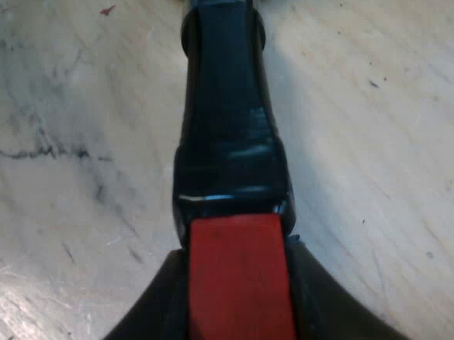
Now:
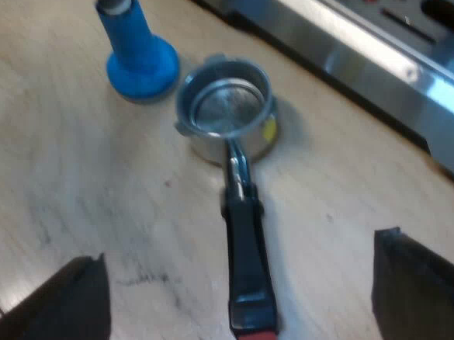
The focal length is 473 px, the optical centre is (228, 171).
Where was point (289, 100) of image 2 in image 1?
out of view
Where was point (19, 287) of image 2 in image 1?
out of view
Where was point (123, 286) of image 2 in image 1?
[6, 158]
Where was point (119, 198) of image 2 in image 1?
[22, 25]
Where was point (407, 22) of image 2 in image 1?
out of view
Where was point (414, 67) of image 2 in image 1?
out of view
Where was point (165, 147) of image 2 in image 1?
out of view
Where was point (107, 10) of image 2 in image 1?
out of view
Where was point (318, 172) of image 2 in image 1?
[357, 16]
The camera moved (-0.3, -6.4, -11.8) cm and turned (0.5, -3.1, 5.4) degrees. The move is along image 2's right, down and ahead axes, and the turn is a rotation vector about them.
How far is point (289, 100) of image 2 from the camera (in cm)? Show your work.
Match in image 1: out of view, so can't triangulate
Depth: about 32.5 cm
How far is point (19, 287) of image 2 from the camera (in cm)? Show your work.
Match in image 1: out of view, so can't triangulate
Depth: about 28.8 cm
